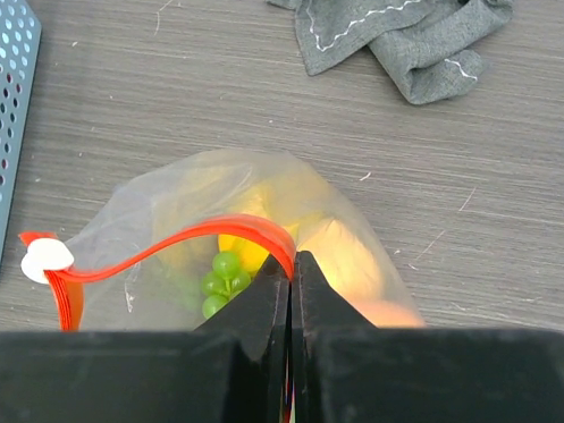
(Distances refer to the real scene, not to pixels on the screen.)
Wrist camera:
How much distance lies between pixel column 483, row 137 and pixel column 515, row 149, point to point?
Approximately 3.1 cm

Tell me the distance between pixel column 393, row 187 and pixel column 405, row 194.
Approximately 1.2 cm

Is pixel column 271, row 23 further away from the camera than pixel column 535, row 279? Write 1 for yes and 0 for no.
1

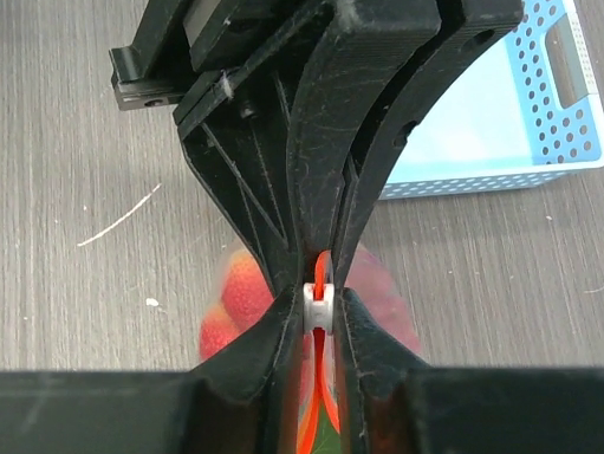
How much distance lies between pixel column 262, row 52 and pixel column 469, row 162, point to point?
Approximately 37.9 cm

Tell me the distance between pixel column 436, row 253 and pixel column 302, row 212.
Approximately 31.7 cm

Is pixel column 173, row 363 further away from the camera than pixel column 459, row 221? Write 1 for yes and 0 for no.
0

